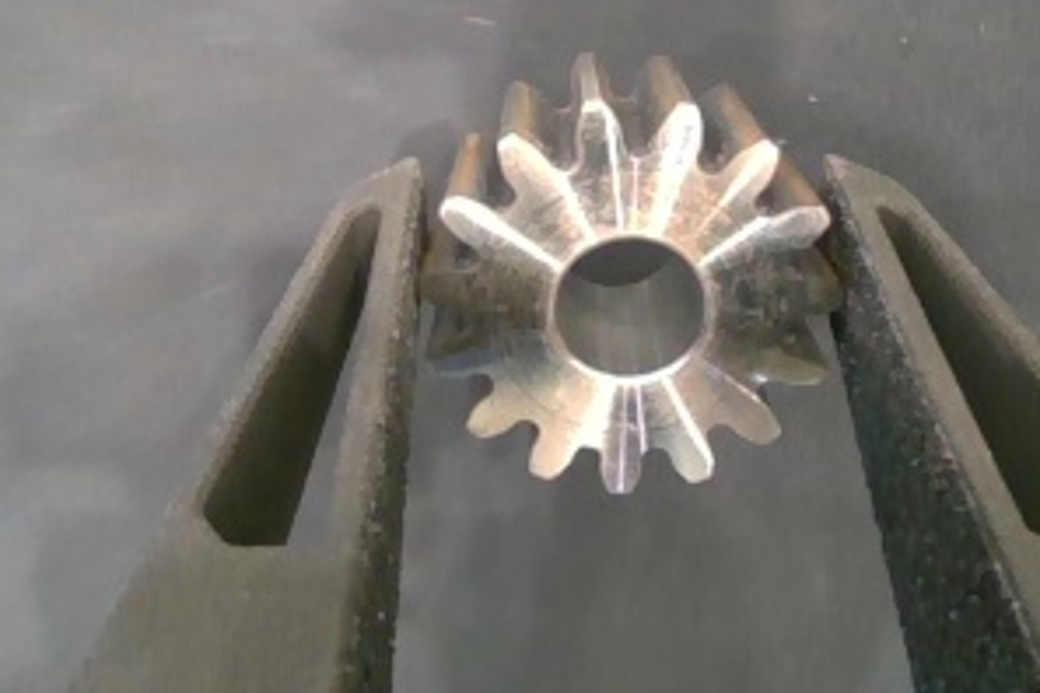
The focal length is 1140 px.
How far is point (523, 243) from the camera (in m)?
0.110
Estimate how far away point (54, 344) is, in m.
0.174
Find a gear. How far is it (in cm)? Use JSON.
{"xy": [572, 323], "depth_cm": 11.5}
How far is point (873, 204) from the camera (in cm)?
10.6
